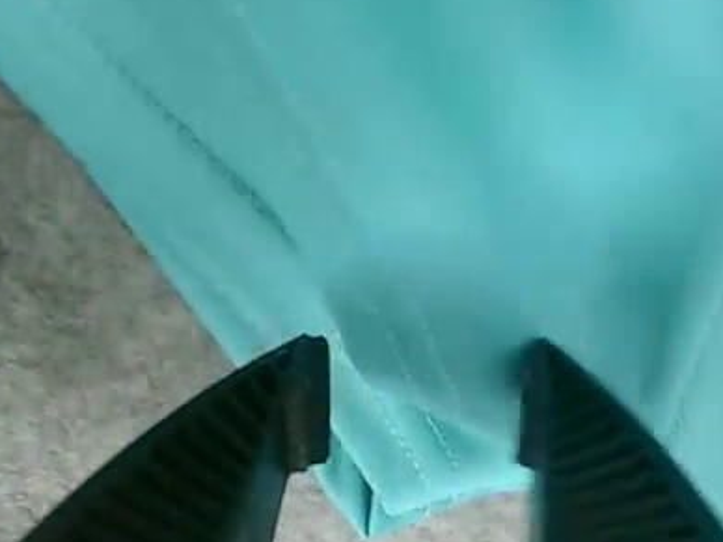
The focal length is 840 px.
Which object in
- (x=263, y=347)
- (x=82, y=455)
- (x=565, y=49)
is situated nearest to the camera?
(x=565, y=49)

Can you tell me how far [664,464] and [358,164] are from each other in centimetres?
5.9

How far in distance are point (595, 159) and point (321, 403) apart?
5.4cm

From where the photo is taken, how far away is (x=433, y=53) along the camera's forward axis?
116mm

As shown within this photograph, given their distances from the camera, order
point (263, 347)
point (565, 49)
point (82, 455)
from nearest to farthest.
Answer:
1. point (565, 49)
2. point (263, 347)
3. point (82, 455)

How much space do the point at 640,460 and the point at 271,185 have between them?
67 millimetres

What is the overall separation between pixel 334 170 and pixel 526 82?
0.03m

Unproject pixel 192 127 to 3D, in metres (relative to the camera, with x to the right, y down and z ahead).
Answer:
(-0.026, -0.022, 0.130)

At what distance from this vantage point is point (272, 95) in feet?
0.41

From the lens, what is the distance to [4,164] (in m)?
0.14

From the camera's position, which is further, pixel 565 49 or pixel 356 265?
pixel 356 265

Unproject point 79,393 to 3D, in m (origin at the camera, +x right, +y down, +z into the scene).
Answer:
(-0.058, 0.025, 0.176)

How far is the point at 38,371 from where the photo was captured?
0.569 ft

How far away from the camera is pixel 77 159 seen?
0.14 meters

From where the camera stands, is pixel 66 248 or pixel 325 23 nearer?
pixel 325 23

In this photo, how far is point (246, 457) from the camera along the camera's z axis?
4.11 inches

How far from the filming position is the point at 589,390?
0.381ft

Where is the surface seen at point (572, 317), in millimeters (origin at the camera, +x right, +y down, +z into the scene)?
(34, 8, 135)

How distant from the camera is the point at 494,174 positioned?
123 millimetres

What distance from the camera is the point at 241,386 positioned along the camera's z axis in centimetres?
11.7

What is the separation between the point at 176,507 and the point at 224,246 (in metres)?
0.06

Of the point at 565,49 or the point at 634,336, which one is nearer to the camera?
the point at 565,49
